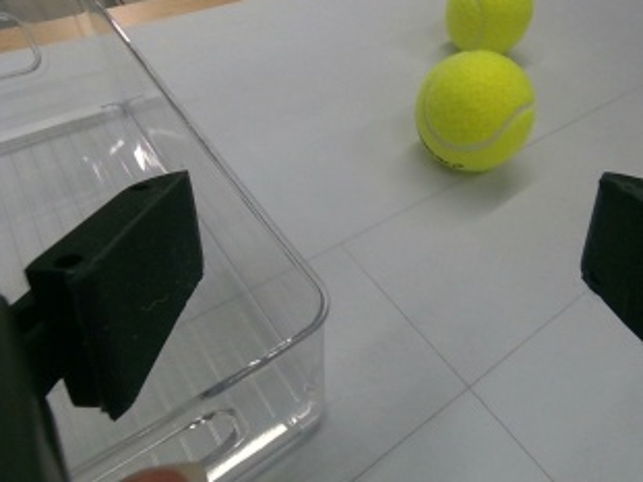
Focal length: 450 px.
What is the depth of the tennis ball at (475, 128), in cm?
23.6
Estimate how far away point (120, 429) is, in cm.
16.1
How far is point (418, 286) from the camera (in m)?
0.21
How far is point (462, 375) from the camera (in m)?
0.18
